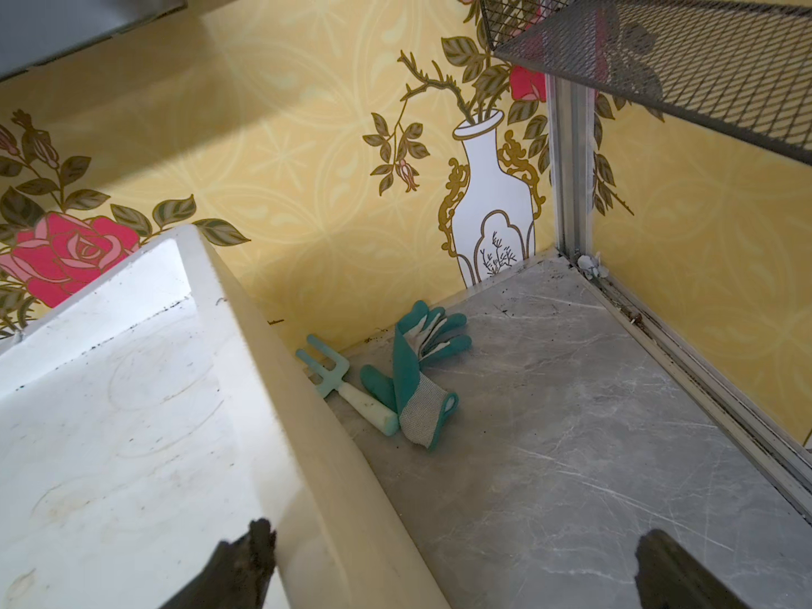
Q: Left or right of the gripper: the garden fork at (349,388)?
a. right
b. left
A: b
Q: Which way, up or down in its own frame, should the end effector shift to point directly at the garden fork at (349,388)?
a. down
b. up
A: a
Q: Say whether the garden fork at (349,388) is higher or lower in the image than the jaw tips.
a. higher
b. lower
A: a
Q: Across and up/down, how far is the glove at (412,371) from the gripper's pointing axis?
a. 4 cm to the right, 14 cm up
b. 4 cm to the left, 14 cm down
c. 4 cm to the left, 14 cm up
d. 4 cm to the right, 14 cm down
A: b
